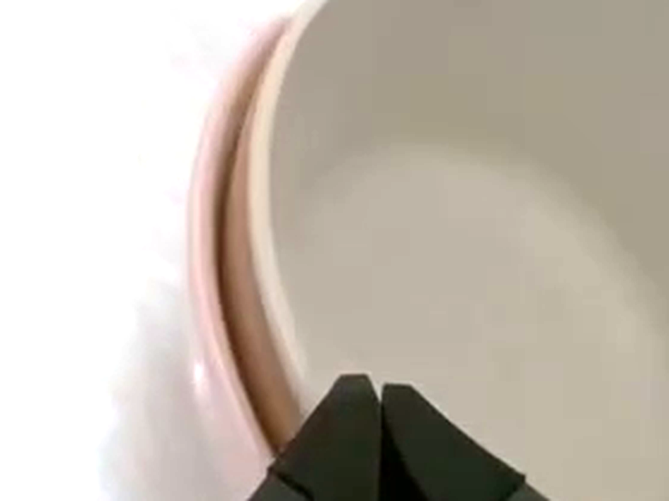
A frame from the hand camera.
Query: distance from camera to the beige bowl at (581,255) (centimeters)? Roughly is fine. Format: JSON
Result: {"result_cm": 21}
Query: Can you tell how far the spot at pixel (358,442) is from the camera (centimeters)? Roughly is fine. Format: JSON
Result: {"result_cm": 8}
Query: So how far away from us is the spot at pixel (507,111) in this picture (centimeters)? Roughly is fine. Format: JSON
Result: {"result_cm": 21}
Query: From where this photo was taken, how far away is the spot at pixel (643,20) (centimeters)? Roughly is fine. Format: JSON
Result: {"result_cm": 19}
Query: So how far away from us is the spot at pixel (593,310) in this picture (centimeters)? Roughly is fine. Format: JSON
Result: {"result_cm": 21}
